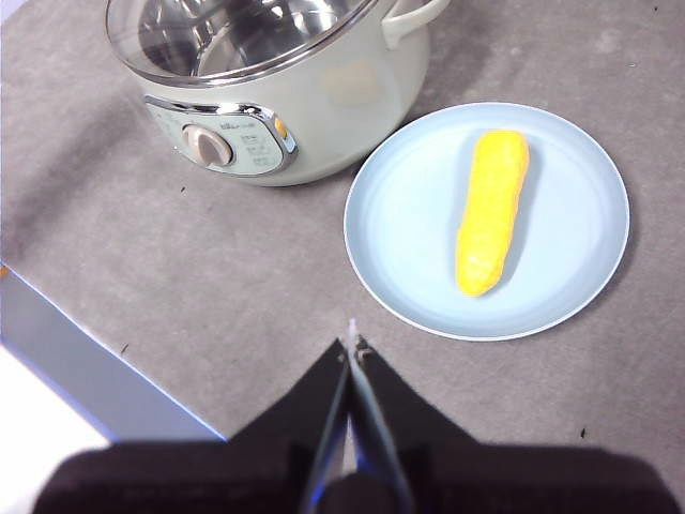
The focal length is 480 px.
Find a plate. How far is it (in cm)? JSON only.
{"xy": [396, 229], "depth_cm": 38.3}
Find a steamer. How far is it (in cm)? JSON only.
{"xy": [353, 96], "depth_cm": 35.1}
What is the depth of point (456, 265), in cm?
34.0
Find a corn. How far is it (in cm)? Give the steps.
Position in the image: (491, 210)
Endpoints: (473, 295), (507, 130)
Apparent size = √((507 − 473)² + (295 − 130)²) = 168 px
Actual size ≈ 12.8 cm
Depth = focal length × actual size ÷ apparent size = 480 × 12.8 ÷ 168 = 36.6 cm
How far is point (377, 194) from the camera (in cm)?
39.7
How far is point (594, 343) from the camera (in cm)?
31.5
